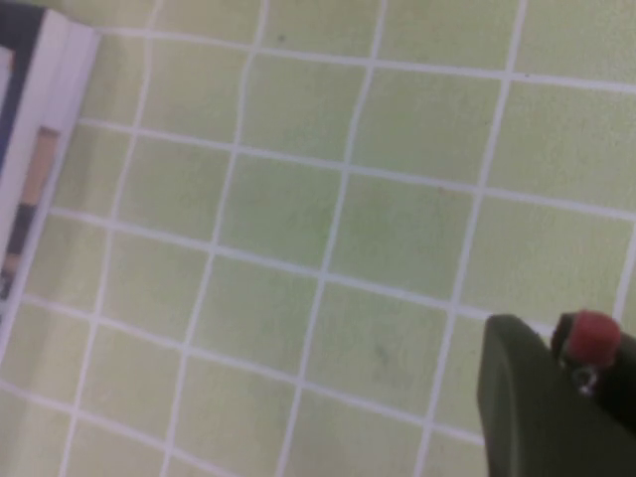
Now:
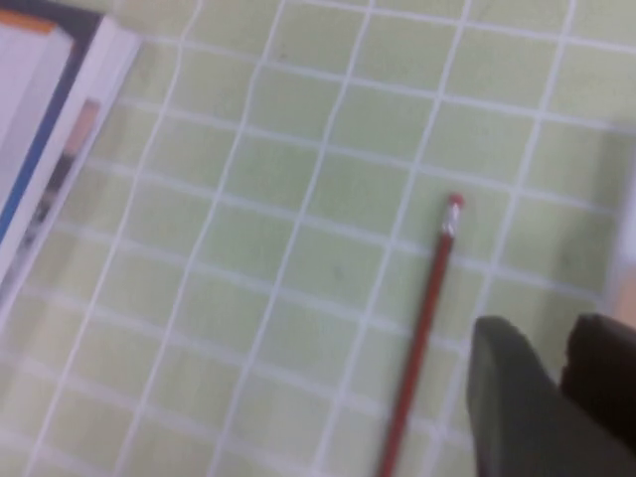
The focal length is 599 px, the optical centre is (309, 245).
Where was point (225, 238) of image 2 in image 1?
[229, 309]
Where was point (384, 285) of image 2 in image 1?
[451, 369]
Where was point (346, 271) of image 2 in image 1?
[395, 350]
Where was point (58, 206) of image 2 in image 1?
[24, 275]
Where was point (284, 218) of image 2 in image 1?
[303, 277]
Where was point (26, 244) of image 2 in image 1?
out of view
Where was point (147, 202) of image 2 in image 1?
[127, 264]
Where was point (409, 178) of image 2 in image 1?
[474, 210]
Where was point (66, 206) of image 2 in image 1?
[33, 274]
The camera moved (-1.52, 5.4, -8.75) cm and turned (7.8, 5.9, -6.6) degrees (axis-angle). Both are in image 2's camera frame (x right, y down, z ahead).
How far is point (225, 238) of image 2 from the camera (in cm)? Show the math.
In image 1: (229, 309)
Lens distortion: small
Without the rotation = (229, 309) rotated by (-7.8, -5.9, 6.6) degrees = (150, 381)
Disparity in y = 381 - 238 = 143 px
Pixels from centre = 381 - 245 = 136 px
Depth = (focal length * move down - pixels from centre * move ahead) / disparity = (599 * 5.4 - 136 * (-8.75)) / 143 = (3234.6 - (-1190)) / 143 = 4424.6 / 143 = 30.9 cm
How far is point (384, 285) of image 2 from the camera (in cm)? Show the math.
In image 1: (451, 369)
Lens distortion: small
Without the rotation = (451, 369) rotated by (-7.8, -5.9, 6.6) degrees = (371, 466)
Disparity in y = 466 - 285 = 181 px
Pixels from centre = 466 - 245 = 221 px
Depth = (focal length * move down - pixels from centre * move ahead) / disparity = (599 * 5.4 - 221 * (-8.75)) / 181 = (3234.6 - (-1933.75)) / 181 = 5168.35 / 181 = 28.6 cm
